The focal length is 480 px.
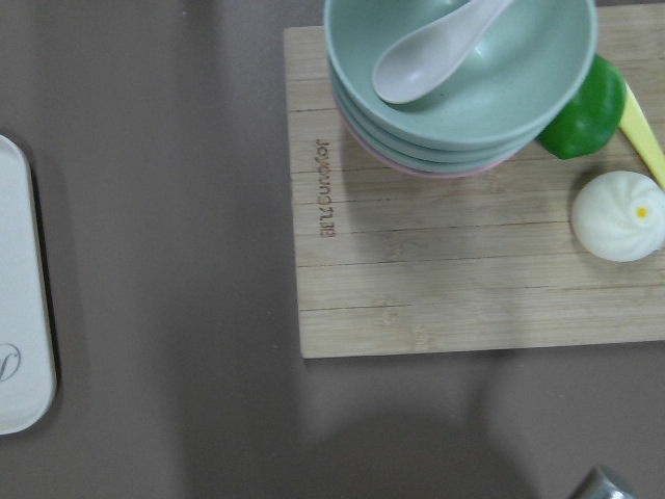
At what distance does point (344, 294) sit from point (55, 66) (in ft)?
0.939

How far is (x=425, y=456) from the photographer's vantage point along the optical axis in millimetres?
345

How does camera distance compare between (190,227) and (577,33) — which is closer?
(577,33)

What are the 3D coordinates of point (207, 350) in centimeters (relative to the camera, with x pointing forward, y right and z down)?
(35.6, -9.4, 7.6)

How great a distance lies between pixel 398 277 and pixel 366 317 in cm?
3.6

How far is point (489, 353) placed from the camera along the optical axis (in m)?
0.348

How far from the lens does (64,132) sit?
0.370 m

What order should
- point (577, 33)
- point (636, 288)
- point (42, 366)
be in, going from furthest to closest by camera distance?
point (42, 366) > point (636, 288) > point (577, 33)

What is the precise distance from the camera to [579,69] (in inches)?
9.25

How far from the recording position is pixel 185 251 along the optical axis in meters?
0.361

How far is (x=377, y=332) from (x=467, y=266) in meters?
0.078

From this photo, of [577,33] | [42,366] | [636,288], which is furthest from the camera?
[42,366]

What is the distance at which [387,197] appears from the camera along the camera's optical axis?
1.119 ft

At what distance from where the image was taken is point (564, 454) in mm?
342

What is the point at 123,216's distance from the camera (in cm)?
36.4

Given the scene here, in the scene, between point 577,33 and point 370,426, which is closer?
point 577,33

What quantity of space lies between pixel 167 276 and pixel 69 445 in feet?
0.475

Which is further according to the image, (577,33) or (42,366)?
(42,366)

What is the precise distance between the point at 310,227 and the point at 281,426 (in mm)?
147

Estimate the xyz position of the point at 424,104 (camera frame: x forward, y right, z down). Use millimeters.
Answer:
(286, 54, -85)

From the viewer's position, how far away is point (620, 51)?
1.128 feet

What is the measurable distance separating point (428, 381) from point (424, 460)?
5.6 centimetres

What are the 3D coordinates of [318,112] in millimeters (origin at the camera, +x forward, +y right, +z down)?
(346, -11, -97)
